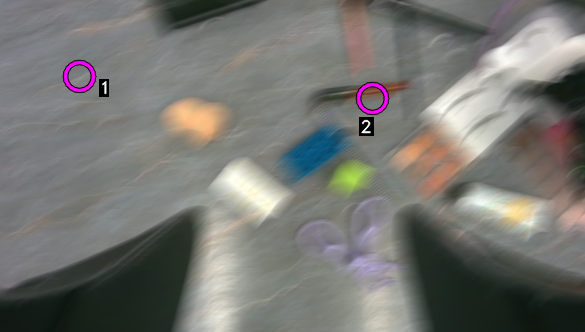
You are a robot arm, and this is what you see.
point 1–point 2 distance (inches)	12.4
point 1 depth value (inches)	14.5
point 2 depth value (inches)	15.4
